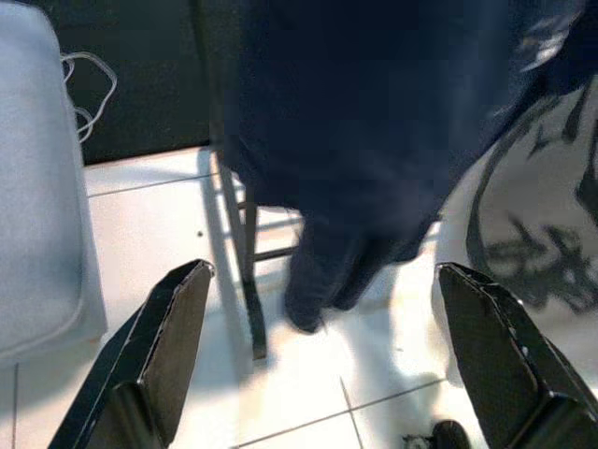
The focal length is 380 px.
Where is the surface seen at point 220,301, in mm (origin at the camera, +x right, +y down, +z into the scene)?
(-157, 151, 736)

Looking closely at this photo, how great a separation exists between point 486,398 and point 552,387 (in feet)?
0.06

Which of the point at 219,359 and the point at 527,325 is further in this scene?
the point at 219,359

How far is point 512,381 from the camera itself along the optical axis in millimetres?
73

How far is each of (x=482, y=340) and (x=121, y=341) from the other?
7.7 centimetres

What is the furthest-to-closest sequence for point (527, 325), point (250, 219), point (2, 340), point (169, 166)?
1. point (169, 166)
2. point (250, 219)
3. point (2, 340)
4. point (527, 325)

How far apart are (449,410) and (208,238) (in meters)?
0.57

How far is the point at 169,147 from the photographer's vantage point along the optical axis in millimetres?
895

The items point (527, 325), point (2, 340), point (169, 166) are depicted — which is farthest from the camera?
point (169, 166)

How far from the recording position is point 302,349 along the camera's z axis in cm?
71.2

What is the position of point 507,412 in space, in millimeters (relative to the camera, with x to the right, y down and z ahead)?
(40, 37, 74)

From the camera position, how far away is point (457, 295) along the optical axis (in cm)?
10.2

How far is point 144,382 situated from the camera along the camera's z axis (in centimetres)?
6.6

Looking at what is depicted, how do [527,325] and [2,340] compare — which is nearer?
[527,325]

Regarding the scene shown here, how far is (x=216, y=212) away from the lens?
842 mm

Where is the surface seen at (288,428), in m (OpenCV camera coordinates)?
(-0.024, 0.349, 0.645)

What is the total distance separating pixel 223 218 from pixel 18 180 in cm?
44.2

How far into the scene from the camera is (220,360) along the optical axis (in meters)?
0.69

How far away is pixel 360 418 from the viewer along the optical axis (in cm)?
66.7

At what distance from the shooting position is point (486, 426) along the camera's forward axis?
0.263 feet

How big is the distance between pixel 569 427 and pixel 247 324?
68.8cm

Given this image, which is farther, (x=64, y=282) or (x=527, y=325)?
(x=64, y=282)

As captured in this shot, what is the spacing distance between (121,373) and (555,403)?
0.247 feet
